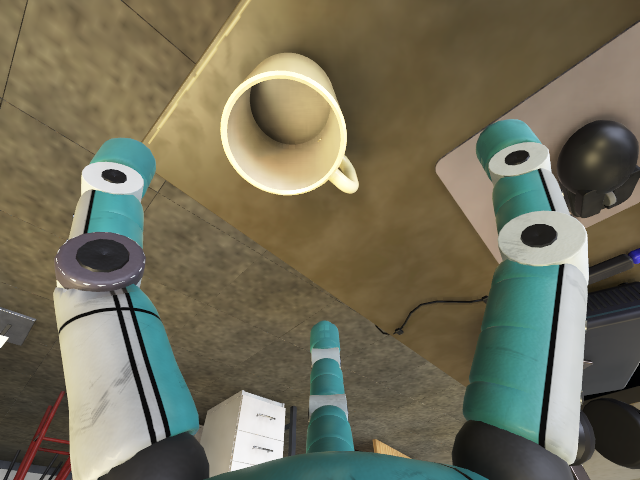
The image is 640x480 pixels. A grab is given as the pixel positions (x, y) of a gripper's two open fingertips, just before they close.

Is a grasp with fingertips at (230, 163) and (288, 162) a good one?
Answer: No

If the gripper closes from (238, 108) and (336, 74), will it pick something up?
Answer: Yes

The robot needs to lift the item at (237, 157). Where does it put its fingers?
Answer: [[242, 73], [335, 126]]

